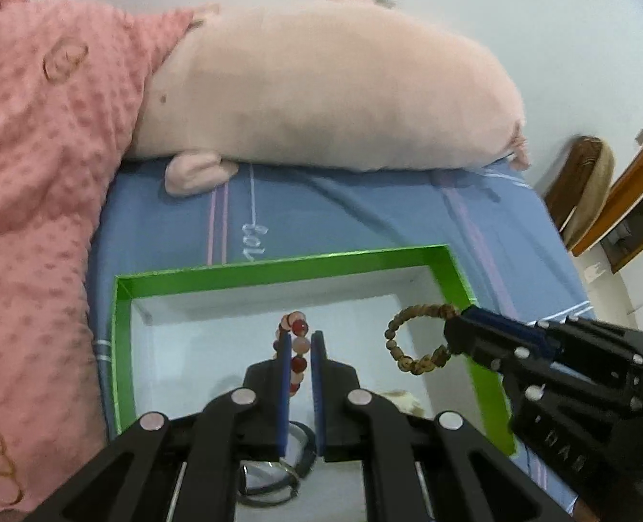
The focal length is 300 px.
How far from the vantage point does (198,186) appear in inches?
11.69

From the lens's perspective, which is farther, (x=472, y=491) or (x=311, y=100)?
(x=311, y=100)

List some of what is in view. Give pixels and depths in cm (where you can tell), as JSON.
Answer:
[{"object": "brown bead bracelet", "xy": [414, 344]}, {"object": "single green-rimmed box", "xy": [279, 269], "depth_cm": 21.3}]

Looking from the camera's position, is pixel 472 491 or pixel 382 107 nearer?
pixel 472 491

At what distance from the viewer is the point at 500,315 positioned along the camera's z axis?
5.31 inches

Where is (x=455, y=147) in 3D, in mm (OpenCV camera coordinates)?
(191, -159, 366)

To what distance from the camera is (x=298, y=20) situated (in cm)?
27.0

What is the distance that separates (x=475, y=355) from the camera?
12.0 cm

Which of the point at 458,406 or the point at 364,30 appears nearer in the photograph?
the point at 458,406

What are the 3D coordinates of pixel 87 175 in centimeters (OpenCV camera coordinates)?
(-21.1, -8.0, 19.8)

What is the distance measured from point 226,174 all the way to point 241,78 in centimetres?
11.3

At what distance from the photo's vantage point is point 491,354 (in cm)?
11.1

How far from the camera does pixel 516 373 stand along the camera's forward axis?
0.092m

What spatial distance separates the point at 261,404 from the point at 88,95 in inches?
11.57

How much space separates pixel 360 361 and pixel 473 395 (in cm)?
11.3

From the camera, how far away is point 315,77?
0.910 feet

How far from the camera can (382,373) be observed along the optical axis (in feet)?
0.831

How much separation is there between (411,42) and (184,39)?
0.283 m
